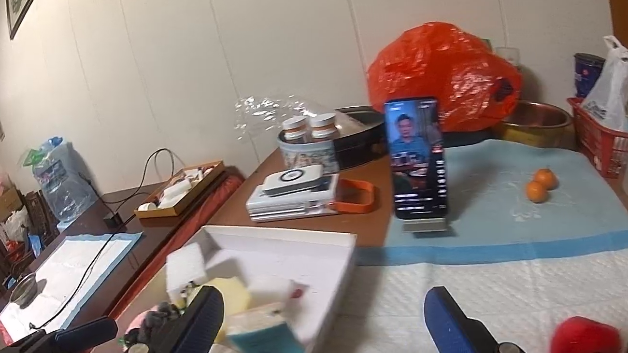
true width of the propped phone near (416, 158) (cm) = 7
